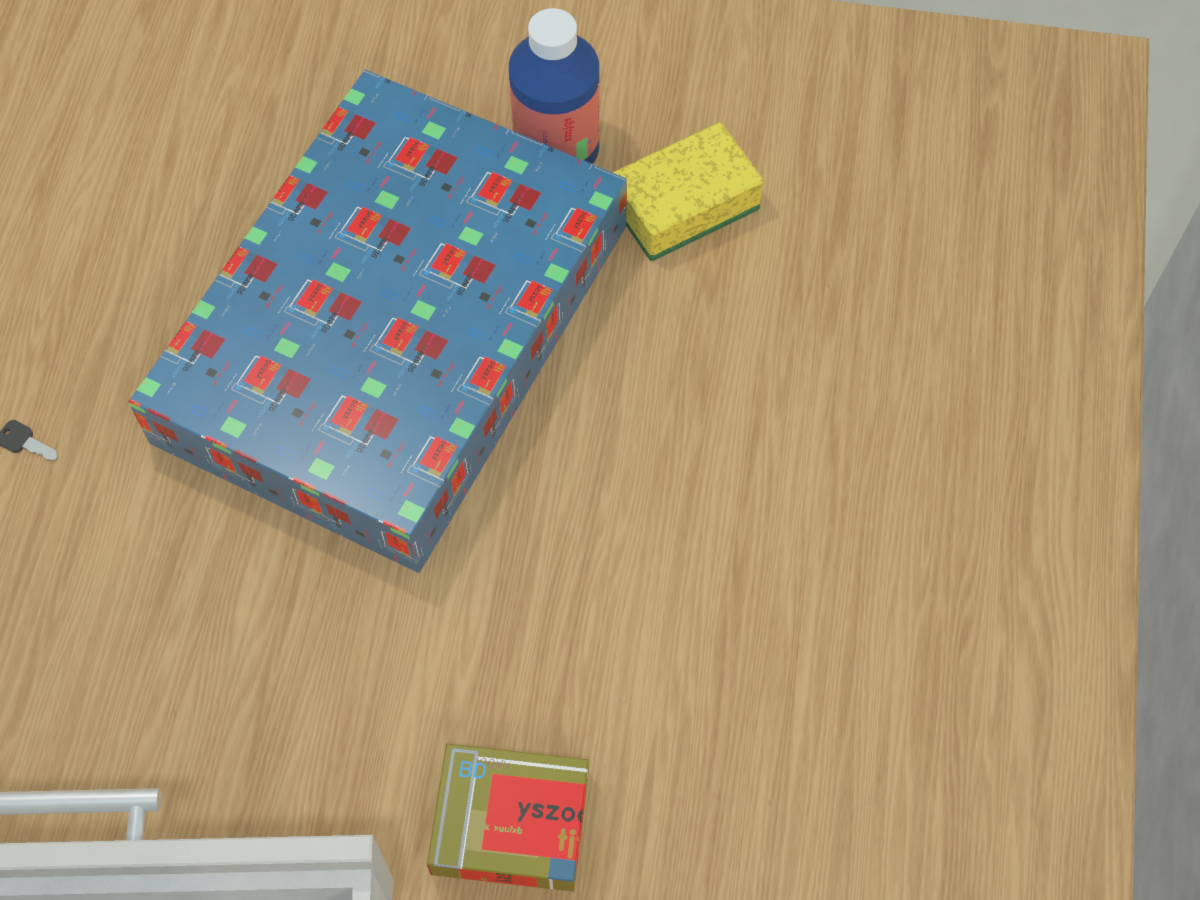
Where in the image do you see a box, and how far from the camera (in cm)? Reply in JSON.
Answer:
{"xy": [509, 817], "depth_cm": 95.9}

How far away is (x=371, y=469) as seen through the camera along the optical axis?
1020mm

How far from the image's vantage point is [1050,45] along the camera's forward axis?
48.46 inches

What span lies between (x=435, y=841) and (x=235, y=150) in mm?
506

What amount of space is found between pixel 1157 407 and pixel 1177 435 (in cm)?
8.1

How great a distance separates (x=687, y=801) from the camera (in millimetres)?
990

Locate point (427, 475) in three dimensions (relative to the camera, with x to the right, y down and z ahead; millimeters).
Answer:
(-101, 15, 1018)

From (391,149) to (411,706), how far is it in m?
0.359

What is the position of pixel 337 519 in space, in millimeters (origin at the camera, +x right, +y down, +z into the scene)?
(-156, 41, 1039)

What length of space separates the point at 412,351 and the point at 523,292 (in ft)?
0.257

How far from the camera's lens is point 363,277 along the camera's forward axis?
1.079 m

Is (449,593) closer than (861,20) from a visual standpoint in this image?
Yes

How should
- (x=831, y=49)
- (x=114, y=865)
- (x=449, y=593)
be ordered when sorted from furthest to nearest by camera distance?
(x=831, y=49)
(x=449, y=593)
(x=114, y=865)

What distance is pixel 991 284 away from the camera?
1143mm

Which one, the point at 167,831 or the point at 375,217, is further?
the point at 375,217

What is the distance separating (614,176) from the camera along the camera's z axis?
111.2 cm

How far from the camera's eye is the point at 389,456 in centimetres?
102.4

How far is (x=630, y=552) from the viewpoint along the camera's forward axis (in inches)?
41.66
